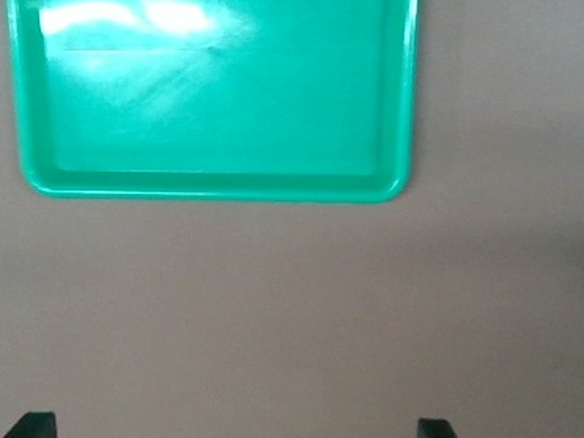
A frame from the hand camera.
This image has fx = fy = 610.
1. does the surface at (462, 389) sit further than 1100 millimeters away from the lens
No
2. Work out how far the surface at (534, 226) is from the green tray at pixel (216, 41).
326 millimeters
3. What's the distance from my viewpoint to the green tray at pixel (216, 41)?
522 millimeters
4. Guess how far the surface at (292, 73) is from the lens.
527 millimeters
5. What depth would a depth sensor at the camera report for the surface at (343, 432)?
611 millimeters
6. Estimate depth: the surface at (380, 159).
540 millimeters
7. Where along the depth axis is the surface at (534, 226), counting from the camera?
555 millimeters
